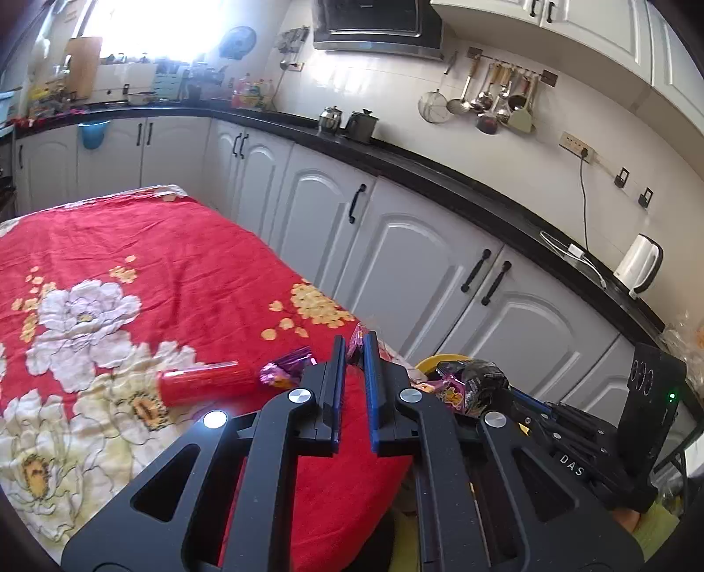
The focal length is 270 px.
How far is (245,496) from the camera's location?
4.1 cm

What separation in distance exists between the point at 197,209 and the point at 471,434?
1.890ft

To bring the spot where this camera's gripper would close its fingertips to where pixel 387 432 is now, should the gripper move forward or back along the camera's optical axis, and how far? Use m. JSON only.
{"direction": "back", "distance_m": 0.062}

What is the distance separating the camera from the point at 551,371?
53.1 centimetres

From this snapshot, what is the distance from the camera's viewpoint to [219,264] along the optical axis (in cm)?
36.5

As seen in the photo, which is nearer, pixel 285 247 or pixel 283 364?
pixel 283 364

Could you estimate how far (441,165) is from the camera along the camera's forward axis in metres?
1.127

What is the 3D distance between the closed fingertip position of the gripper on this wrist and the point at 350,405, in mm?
156

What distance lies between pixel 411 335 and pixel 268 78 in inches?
83.11

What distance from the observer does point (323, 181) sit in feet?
2.820

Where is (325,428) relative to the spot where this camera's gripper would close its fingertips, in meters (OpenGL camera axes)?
(-0.007, -0.009, 0.060)

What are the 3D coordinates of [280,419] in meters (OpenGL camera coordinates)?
(-0.020, -0.040, -0.068)

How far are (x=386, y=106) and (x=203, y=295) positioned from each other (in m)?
1.338

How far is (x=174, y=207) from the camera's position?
0.462 metres

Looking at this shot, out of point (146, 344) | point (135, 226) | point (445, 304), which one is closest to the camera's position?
point (146, 344)

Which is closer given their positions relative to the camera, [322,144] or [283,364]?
[283,364]

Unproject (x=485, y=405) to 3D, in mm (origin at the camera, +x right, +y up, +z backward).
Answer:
(104, -98, -176)

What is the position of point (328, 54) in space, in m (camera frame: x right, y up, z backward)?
(-0.151, 1.462, -1.304)

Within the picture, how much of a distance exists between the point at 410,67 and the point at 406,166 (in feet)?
2.672

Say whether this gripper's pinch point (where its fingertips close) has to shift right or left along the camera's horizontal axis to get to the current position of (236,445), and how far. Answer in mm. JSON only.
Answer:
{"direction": "left", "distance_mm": 34}

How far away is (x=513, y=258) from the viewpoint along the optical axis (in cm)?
55.6

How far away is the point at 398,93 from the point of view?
3.725 ft

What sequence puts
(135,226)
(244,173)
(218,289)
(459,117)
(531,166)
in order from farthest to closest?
(244,173), (459,117), (531,166), (135,226), (218,289)

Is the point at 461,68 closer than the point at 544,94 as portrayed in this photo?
No

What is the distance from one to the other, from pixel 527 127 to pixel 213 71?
6.701 feet

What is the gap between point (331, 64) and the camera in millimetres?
1314
